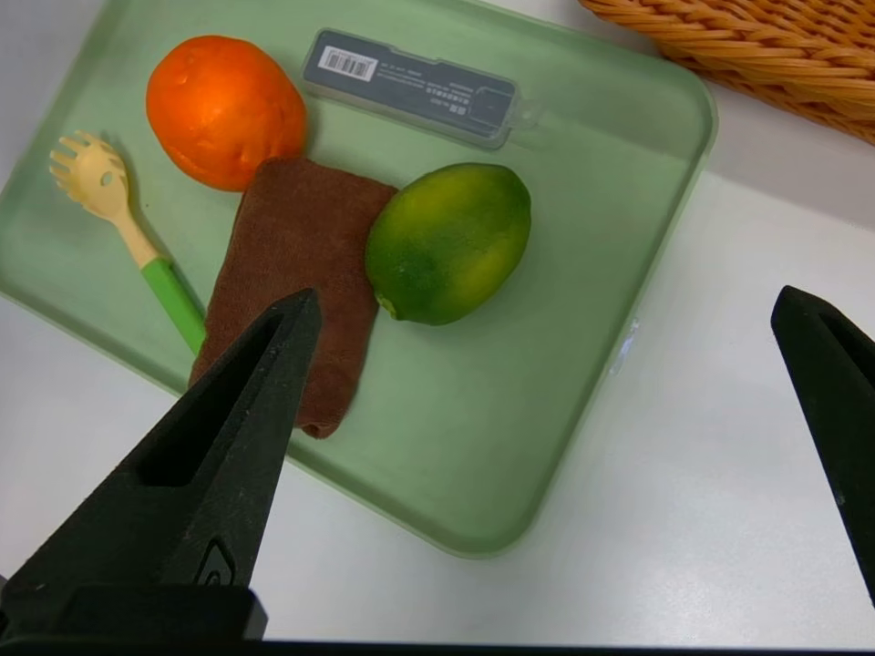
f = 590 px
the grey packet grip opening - 3.7 cm
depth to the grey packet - 32.1 cm
